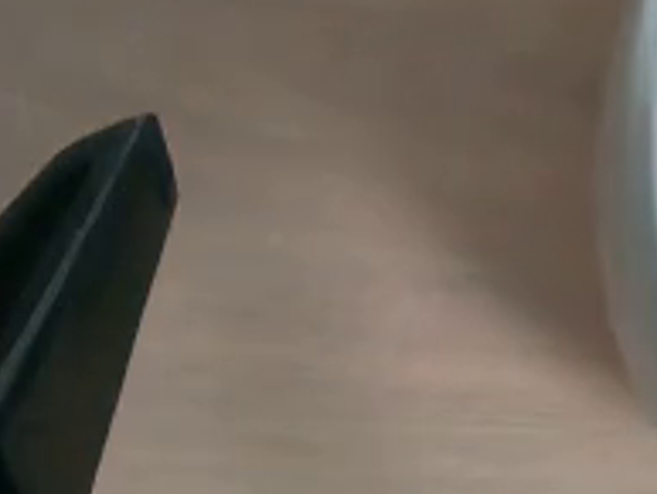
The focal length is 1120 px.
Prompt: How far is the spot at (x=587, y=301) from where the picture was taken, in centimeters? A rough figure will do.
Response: around 18 cm

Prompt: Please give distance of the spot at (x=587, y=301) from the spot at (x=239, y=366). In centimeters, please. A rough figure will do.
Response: around 6 cm

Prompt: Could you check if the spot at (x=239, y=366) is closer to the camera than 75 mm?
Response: no

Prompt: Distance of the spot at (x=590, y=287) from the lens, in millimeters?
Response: around 180 mm

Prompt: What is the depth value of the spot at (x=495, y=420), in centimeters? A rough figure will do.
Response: around 17 cm

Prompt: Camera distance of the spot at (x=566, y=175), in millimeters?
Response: around 183 mm

